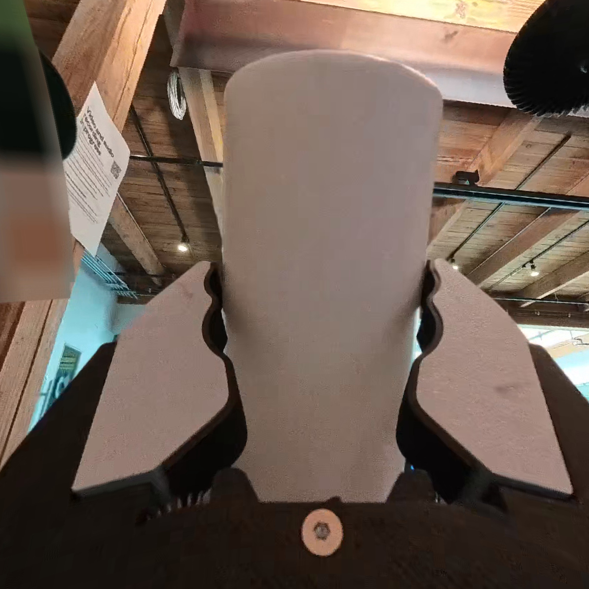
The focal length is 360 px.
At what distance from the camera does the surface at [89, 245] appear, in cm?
Somewhere near 111.5 centimetres.
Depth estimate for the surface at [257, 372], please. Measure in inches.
It's about 4.5 inches away.
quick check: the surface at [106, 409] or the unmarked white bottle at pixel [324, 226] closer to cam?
The nearer one is the surface at [106, 409].
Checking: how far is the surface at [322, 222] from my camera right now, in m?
The depth is 0.098 metres.
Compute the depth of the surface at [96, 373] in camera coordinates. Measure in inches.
Roughly 3.3 inches from the viewpoint.
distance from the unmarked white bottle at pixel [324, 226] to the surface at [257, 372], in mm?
51 millimetres
